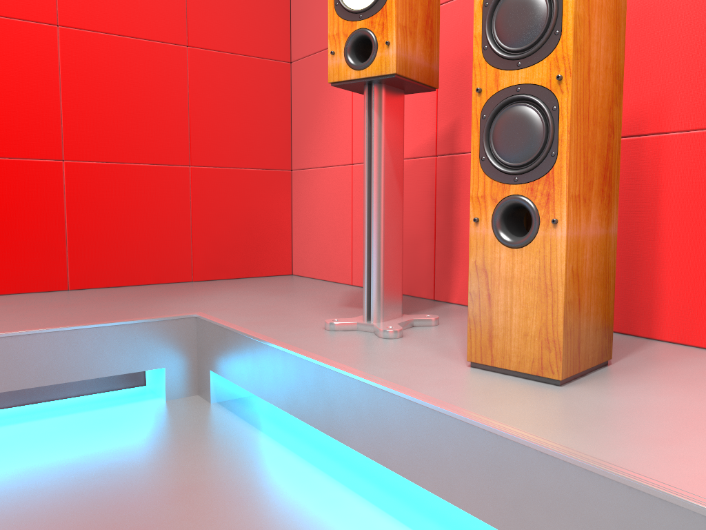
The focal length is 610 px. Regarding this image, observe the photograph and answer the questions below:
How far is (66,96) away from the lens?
7.63 feet

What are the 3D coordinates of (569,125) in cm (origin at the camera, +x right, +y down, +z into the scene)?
(38, -24, 106)

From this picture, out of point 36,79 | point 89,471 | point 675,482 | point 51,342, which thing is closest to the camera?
point 675,482

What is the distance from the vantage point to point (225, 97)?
2693mm

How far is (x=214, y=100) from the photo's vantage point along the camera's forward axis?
2666 millimetres

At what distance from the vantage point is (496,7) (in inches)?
45.4

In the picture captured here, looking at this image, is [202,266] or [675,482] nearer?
[675,482]

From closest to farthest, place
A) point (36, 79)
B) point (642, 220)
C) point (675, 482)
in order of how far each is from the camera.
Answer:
point (675, 482) < point (642, 220) < point (36, 79)

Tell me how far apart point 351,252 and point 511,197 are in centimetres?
143

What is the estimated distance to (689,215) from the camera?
1422mm

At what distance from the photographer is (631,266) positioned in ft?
5.07

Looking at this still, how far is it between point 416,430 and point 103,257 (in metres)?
1.82

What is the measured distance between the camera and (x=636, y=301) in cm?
154

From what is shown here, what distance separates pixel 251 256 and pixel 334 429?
5.48 feet

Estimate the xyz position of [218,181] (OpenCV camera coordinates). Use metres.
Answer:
(-0.59, -0.37, 2.71)

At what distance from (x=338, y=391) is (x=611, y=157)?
0.71m

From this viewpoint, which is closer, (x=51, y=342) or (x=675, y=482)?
(x=675, y=482)

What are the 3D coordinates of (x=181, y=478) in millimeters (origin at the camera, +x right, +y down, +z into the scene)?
(-363, 453, 1297)

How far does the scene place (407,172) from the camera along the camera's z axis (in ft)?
7.31

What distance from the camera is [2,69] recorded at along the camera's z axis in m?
2.20

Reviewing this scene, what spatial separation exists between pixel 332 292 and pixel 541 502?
1554 mm

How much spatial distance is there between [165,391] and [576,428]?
50.6 inches

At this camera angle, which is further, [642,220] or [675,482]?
[642,220]
